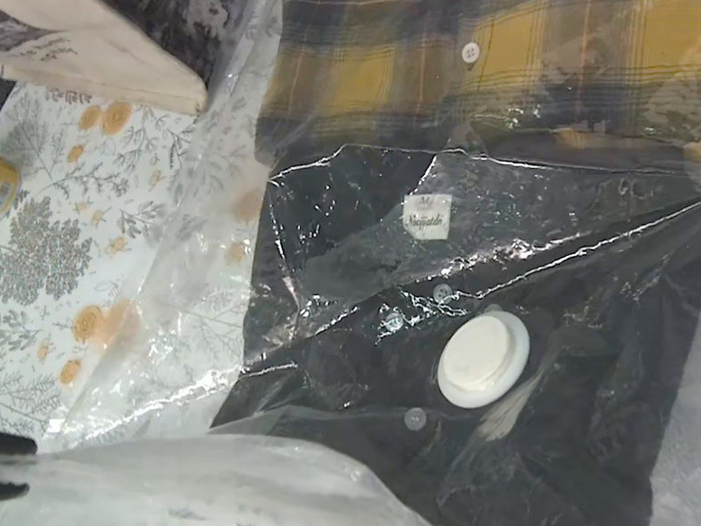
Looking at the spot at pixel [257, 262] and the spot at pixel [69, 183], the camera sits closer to the spot at pixel [257, 262].
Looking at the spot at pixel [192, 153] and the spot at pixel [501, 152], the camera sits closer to the spot at pixel [501, 152].
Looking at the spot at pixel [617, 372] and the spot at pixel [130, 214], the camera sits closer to the spot at pixel [617, 372].
